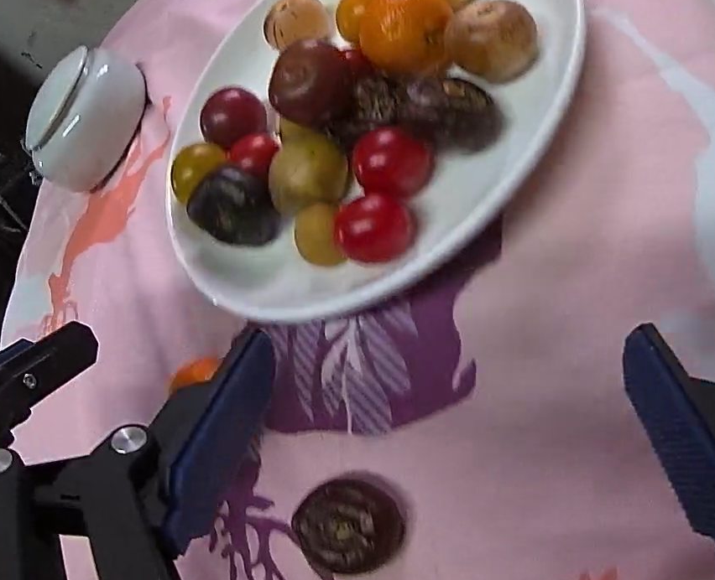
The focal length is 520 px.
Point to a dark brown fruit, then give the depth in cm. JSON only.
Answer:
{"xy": [348, 525], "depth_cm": 18.6}

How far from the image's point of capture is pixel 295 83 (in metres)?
0.221

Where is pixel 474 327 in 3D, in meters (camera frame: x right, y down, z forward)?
(0.045, 0.015, 0.197)

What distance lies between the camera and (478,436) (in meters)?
0.185

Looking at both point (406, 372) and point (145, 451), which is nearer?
point (145, 451)

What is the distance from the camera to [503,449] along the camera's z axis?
7.02 inches

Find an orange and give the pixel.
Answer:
[195, 372]

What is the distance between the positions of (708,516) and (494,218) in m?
0.155

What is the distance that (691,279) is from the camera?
0.495 feet

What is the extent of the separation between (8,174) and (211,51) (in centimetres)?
136.7

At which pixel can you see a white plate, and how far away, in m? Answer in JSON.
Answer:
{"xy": [246, 261], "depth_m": 0.267}

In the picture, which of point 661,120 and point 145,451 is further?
point 661,120

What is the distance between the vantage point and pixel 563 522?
15.8cm

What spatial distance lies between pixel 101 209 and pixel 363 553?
37.1cm

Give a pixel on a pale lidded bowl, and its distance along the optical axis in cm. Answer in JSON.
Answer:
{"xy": [82, 119], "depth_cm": 38.5}

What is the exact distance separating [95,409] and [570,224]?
1.108 feet

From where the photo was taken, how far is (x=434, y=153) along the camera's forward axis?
0.730 feet

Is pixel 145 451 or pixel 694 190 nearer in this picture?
pixel 145 451

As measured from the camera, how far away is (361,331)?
0.227 metres

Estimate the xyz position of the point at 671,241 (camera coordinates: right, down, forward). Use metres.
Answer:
(0.111, -0.014, 0.158)

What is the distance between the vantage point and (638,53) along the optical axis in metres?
0.180
